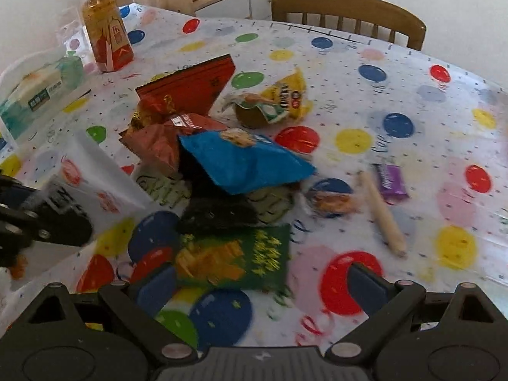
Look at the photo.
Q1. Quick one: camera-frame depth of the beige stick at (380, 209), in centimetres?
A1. ~21 cm

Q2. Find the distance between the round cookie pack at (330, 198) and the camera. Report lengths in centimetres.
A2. ~21 cm

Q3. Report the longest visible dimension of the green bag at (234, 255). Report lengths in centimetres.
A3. ~8 cm

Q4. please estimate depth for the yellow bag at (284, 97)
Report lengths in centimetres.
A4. ~29 cm

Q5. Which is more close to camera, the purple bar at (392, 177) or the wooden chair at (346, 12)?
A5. The purple bar

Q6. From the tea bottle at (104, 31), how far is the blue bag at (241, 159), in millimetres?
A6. ~416 mm

